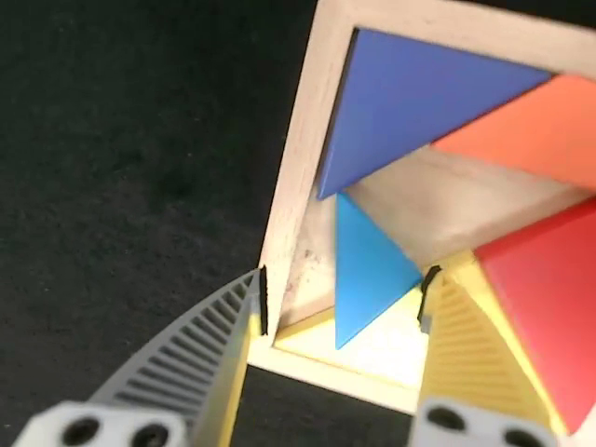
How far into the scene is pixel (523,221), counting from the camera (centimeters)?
12.6 centimeters
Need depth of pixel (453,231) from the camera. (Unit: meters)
0.131 meters
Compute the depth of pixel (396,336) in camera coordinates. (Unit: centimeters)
14.0 centimeters
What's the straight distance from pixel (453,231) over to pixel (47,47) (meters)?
0.141 meters
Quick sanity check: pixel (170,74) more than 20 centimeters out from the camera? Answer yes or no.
no
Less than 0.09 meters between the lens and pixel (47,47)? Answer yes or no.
no
